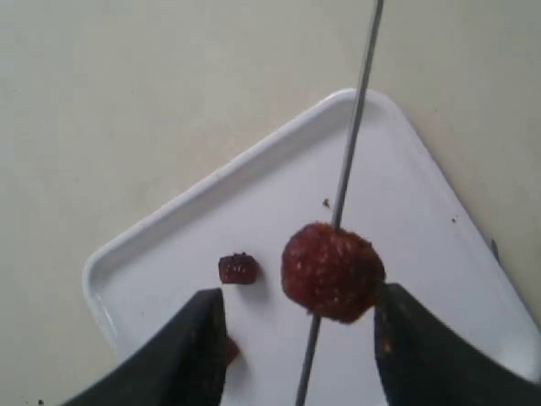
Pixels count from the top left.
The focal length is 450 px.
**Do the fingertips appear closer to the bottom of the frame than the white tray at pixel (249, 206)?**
Yes.

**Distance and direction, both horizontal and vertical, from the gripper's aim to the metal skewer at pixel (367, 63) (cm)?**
Shift 4.2 centimetres right and 5.4 centimetres up.

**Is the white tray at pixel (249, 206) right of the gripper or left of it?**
Left.

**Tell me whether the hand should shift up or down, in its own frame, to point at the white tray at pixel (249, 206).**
The gripper should go down.

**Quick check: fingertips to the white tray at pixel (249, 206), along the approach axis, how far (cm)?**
Estimated 17.0 centimetres.

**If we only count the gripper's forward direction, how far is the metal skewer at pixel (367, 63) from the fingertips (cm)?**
The metal skewer at pixel (367, 63): 16.7 centimetres.

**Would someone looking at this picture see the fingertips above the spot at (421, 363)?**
Yes.

